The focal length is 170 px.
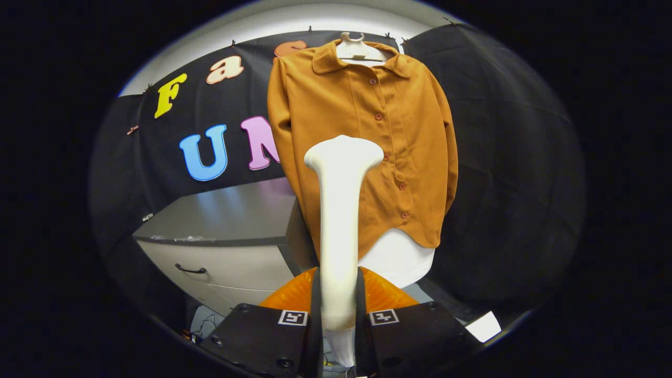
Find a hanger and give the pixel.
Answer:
(358, 49)

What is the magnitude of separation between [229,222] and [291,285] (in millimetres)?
241

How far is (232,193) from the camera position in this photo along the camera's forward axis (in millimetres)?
418

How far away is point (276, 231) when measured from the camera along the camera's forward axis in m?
0.238

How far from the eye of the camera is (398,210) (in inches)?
15.01

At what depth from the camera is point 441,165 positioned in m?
0.365

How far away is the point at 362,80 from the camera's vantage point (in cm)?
28.0

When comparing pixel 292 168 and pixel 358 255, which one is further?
pixel 358 255

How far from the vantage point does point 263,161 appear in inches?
31.48

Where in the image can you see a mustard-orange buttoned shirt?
(367, 137)

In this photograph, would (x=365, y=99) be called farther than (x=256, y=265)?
Yes

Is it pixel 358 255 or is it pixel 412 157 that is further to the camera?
pixel 358 255

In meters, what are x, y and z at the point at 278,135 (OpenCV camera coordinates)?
(-0.121, -0.138, 0.308)

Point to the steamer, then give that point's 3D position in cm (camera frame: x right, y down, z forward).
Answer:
(340, 209), at (0.1, 1.3, 13.7)

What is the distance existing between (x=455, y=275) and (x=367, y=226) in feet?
2.692

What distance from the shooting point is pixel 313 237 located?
398 millimetres

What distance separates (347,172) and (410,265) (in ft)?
1.438

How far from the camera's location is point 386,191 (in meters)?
0.363

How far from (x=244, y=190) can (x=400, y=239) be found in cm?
45.1

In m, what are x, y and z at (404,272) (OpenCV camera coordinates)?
(0.197, 0.265, 0.443)
